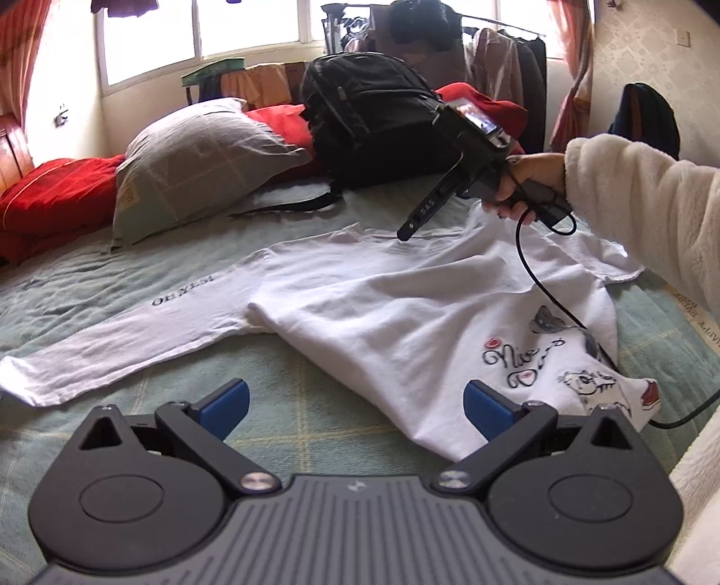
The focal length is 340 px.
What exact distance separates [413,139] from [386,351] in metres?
0.487

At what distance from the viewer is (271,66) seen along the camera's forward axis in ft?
4.656

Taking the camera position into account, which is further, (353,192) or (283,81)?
(283,81)

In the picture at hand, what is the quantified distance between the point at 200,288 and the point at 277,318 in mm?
165

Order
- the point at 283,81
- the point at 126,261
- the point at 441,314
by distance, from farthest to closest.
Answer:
the point at 283,81 → the point at 126,261 → the point at 441,314

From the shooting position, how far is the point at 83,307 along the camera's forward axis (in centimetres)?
38.0

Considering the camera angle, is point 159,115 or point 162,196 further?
point 159,115

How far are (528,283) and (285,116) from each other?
86.9cm

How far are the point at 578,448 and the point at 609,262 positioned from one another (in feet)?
1.642

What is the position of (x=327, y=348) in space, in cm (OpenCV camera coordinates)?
(-2.3, 3.7, 26.8)

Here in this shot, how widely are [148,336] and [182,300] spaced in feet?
0.238

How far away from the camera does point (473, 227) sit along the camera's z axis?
0.465m

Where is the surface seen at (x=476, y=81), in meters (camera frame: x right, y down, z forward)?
(0.731, -1.347, 1.616)

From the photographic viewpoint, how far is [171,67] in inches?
65.13

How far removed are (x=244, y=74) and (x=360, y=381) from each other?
1.809m

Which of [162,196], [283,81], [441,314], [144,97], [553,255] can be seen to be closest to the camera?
[441,314]

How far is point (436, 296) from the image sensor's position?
34.3cm

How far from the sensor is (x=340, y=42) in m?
1.459

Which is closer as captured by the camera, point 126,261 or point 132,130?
point 126,261

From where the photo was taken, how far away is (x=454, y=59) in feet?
4.958

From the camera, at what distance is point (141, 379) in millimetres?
273

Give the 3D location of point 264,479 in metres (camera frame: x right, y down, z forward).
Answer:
(-0.019, 0.036, 0.061)

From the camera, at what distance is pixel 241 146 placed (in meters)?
0.607
